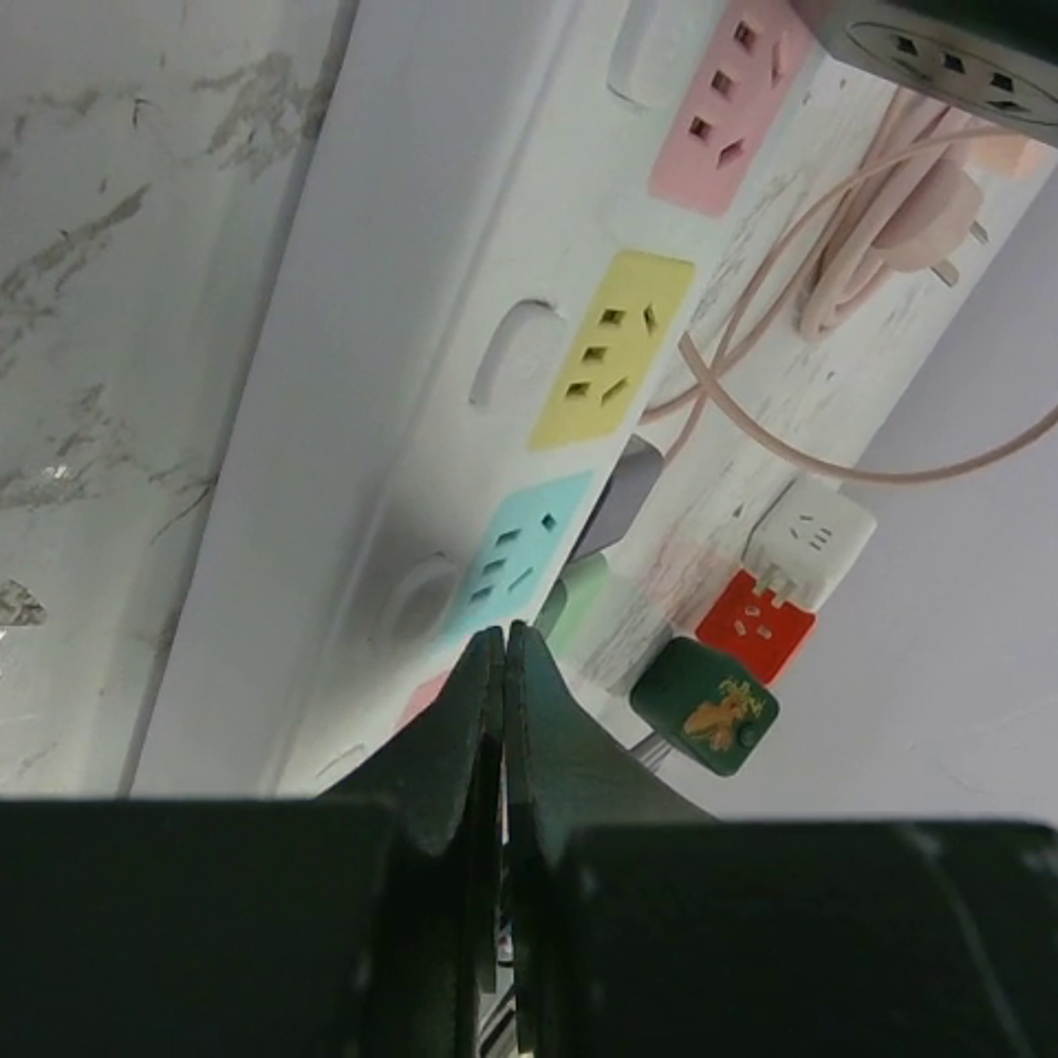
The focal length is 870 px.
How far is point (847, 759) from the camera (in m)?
0.844
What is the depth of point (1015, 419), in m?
0.761
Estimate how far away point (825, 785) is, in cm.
85.5
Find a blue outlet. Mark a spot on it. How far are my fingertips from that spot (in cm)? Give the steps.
Where the fingertips would meet: at (503, 641), depth ≈ 14.9 cm
Blue outlet: at (510, 563), depth ≈ 15.6 cm
Ahead = object depth − fingertip depth = 15.6 − 14.9 = 0.7 cm
Right of the fingertips ≈ 0.1 cm
Down from the fingertips ≈ -1.3 cm
Total distance = √(ahead² + right² + down²) = √(0.7² + 0.1² + (-1.3)²) = 1.5 cm
